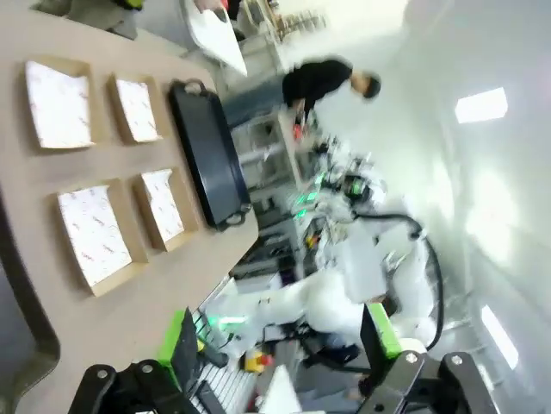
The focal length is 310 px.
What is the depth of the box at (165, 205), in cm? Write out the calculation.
Physical size: about 15.1 cm
Edge pixels: (154, 172), (179, 246)
Size in pixels = sqrt((179 - 154)^2 + (246 - 172)^2) = 78 px
Distance from the camera = focal length * physical size / size in pixels = 310 * 15.1 / 78 = 60.0 cm
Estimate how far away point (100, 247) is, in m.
0.40
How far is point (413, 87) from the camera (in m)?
3.76
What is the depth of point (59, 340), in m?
0.29
